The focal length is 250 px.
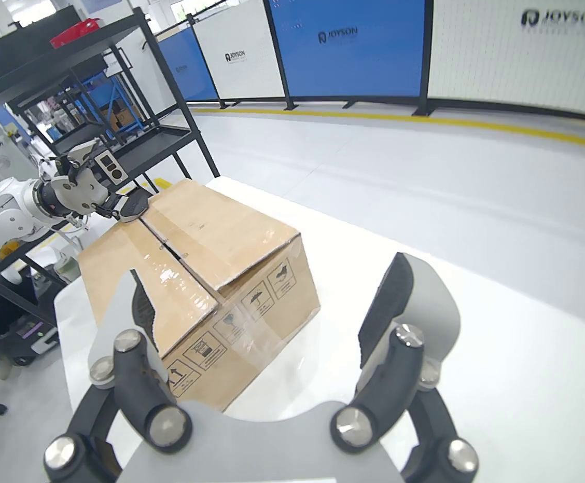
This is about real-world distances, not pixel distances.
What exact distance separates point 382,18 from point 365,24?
15.1cm

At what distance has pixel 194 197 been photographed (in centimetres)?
39.5

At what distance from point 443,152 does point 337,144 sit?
0.776 metres

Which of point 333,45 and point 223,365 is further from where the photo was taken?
point 333,45

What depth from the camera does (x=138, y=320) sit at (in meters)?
0.086

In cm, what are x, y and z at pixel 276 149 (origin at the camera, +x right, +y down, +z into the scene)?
(-15.8, -83.0, 231.3)

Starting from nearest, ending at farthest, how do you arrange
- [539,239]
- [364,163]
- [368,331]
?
[368,331]
[539,239]
[364,163]

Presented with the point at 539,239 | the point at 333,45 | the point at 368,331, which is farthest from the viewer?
the point at 333,45

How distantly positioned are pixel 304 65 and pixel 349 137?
109.3 cm

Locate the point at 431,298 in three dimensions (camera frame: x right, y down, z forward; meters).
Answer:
(0.042, 0.018, 0.079)

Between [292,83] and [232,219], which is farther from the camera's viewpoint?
[292,83]

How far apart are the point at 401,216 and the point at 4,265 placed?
157.3cm

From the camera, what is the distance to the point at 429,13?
1632 millimetres

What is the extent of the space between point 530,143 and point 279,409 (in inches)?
78.71

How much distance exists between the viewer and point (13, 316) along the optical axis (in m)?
1.092

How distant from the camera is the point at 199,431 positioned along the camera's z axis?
5.3 cm

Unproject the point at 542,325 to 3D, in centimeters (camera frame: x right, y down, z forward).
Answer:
(30.5, 10.2, 30.3)

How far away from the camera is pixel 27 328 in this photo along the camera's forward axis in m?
1.093

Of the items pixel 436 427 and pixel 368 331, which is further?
pixel 368 331

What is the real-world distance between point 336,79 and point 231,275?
8.987ft

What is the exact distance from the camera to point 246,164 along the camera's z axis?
2.243 m

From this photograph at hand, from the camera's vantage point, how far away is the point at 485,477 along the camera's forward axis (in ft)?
0.746

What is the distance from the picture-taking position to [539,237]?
1.077m
